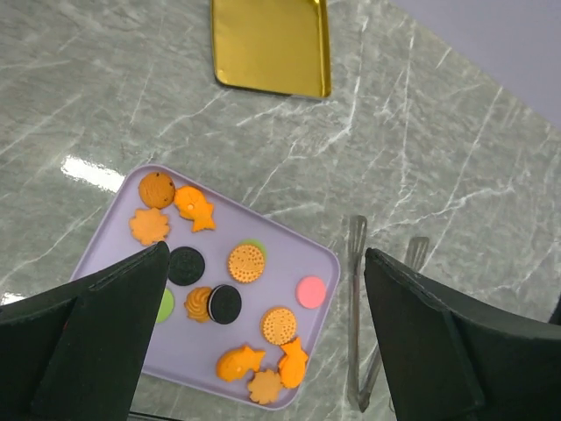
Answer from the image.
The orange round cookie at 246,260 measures 5 centimeters across.
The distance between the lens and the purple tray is 41 centimeters.
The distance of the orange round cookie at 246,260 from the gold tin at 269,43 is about 31 centimeters.
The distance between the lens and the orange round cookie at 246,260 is 43 centimeters.
